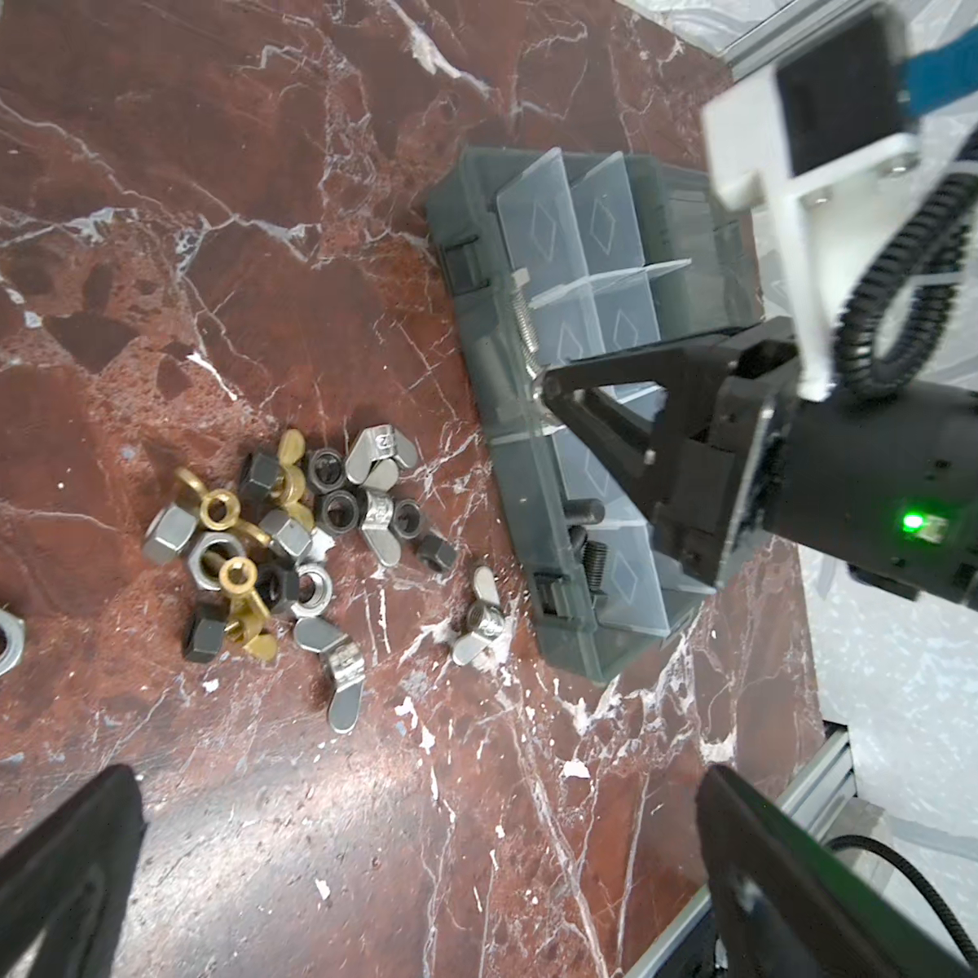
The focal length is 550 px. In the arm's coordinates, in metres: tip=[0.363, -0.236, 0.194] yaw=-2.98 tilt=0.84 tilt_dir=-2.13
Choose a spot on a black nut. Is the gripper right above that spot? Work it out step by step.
Black nut: pixel (208, 629)
Going straight down, the gripper lands at: (186, 663)
Gap right in the image ≈ 0.006 m
Gap up in the image ≈ 0.013 m
Image right, in the arm's axes = (cos(yaw), sin(yaw)) = (cos(-2.98), sin(-2.98)) = (-0.987, -0.161)
Image up, in the arm's axes = (-sin(yaw), cos(yaw)) = (0.161, -0.987)
Move = gap right × image right + gap up × image up = 0.006 × (-0.987, -0.161) + 0.013 × (0.161, -0.987) = (-0.004, -0.014) m
Target = tip + move = (0.363, -0.236) + (-0.004, -0.014) = (0.359, -0.250) m
Distance to move = √((-0.004)² + (-0.014)²) = 0.015 m
Lined up (within 0.02 m)? 0.015 < 0.02, so yes
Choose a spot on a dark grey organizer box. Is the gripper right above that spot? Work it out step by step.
Dark grey organizer box: pixel (588, 643)
Going straight down, the gripper lands at: (186, 663)
Gap right in the image ≈ 0.215 m
Gap up in the image ≈ -0.007 m (measured in the arm's xy plane; from this camera angle, the point appears above the landing spot)
Image right, in the arm's axes = (cos(yaw), sin(yaw)) = (cos(-2.98), sin(-2.98)) = (-0.987, -0.161)
Image up, in the arm's axes = (-sin(yaw), cos(yaw)) = (0.161, -0.987)
Move = gap right × image right + gap up × image up = 0.215 × (-0.987, -0.161) + (-0.007) × (0.161, -0.987) = (-0.213, -0.028) m
Target = tip + move = (0.363, -0.236) + (-0.213, -0.028) = (0.150, -0.264) m
Distance to move = √((-0.213)² + (-0.028)²) = 0.215 m
Lined up (within 0.02 m)? 0.215 ≥ 0.02, so no
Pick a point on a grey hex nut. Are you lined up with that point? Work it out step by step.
Grey hex nut: pixel (175, 524)
Going straight down, the gripper lands at: (186, 663)
Gap right in the image ≈ -0.010 m
Gap up in the image ≈ 0.053 m
Image right, in the arm's axes = (cos(yaw), sin(yaw)) = (cos(-2.98), sin(-2.98)) = (-0.987, -0.161)
Image up, in the arm's axes = (-sin(yaw), cos(yaw)) = (0.161, -0.987)
Move = gap right × image right + gap up × image up = -0.010 × (-0.987, -0.161) + 0.053 × (0.161, -0.987) = (0.018, -0.051) m
Target = tip + move = (0.363, -0.236) + (0.018, -0.051) = (0.381, -0.287) m
Distance to move = √(0.018² + (-0.051)²) = 0.054 m
Lined up (within 0.02 m)? 0.054 ≥ 0.02, so no
